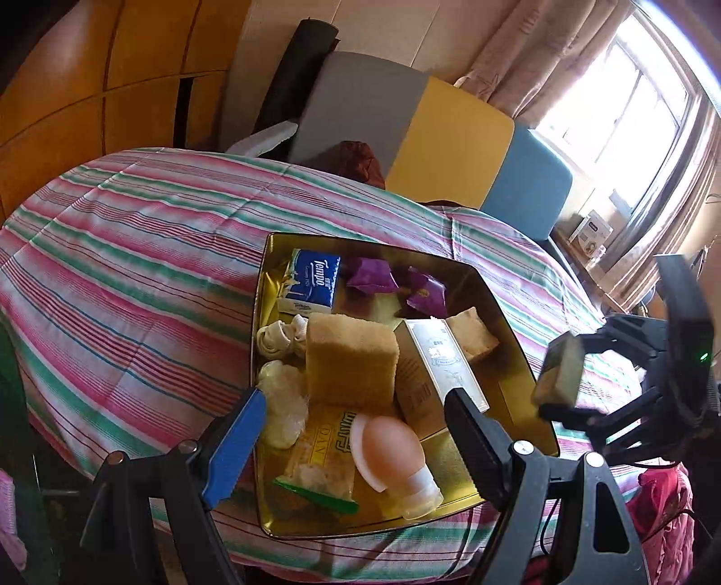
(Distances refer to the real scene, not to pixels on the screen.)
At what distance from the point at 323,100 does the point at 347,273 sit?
0.852m

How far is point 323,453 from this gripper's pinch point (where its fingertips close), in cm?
7.8

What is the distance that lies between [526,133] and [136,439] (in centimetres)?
133.0

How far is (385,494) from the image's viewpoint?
0.177 m

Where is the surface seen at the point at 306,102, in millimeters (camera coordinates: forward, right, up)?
(785, -174, 777)

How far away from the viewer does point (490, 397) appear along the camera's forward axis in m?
0.285

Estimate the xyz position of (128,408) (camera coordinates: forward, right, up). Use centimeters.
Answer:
(16.0, -18.3, -7.6)

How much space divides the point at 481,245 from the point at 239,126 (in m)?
1.247

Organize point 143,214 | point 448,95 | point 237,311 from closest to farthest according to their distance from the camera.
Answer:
point 237,311
point 143,214
point 448,95

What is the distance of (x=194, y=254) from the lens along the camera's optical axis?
0.948 ft

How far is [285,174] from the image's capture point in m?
0.465

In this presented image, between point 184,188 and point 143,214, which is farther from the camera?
point 184,188

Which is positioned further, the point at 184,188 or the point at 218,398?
the point at 184,188

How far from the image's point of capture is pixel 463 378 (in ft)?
0.701

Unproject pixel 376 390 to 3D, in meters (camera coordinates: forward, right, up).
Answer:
(0.191, 0.015, -0.054)

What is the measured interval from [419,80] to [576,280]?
0.933m

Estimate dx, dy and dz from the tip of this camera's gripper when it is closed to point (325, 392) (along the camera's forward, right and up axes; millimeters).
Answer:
(59, -20, -20)

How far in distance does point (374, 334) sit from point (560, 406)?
0.151 meters

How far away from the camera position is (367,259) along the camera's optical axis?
0.305m

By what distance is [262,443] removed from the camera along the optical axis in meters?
0.181

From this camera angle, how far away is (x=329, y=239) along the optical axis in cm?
29.9

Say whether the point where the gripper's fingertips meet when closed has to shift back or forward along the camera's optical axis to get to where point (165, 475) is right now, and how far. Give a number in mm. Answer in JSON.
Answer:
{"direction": "back", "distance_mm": 76}

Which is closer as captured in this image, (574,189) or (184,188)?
(184,188)

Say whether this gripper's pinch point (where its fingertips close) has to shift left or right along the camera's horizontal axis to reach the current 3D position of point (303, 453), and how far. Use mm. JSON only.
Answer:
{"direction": "left", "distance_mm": 35}

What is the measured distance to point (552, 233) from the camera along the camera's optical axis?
1142 millimetres

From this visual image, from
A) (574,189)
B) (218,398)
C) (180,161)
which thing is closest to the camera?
(218,398)

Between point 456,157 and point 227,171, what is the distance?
2.603 ft
